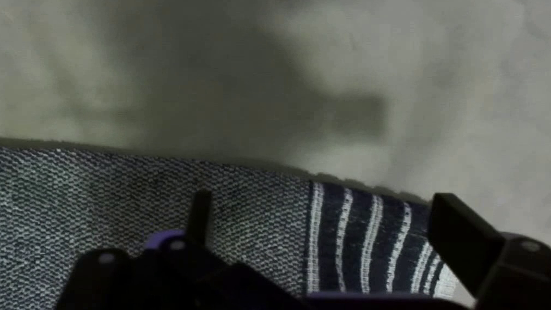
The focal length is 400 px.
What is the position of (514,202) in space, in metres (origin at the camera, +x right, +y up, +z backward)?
(0.167, -0.034, -0.291)

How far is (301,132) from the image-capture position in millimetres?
278

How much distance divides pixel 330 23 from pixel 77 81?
0.18 metres

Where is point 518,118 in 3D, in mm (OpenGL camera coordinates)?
(170, 26, -293)

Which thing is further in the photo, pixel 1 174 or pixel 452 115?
pixel 452 115

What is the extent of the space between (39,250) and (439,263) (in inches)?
10.49

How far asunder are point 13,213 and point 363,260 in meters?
0.23

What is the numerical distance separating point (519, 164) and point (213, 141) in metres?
0.21

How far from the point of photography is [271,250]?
0.26 meters

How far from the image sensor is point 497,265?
0.337 ft

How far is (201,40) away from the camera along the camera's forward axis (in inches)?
10.76

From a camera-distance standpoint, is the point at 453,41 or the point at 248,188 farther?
the point at 453,41

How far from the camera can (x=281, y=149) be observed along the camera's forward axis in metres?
0.28

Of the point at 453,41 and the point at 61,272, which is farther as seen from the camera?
the point at 453,41

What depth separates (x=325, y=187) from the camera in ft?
0.90

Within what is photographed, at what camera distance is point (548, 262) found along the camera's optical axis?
115 millimetres

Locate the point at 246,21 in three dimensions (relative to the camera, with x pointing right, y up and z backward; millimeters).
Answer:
(-20, 92, -276)

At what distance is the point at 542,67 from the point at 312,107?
166 millimetres

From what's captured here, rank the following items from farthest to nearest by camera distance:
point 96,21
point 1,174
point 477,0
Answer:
point 477,0
point 96,21
point 1,174

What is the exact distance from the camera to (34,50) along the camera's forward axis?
26.2cm

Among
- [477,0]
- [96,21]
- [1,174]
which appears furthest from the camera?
[477,0]

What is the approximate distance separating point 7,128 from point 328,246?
23.0 centimetres

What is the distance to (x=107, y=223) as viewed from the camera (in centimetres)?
25.5
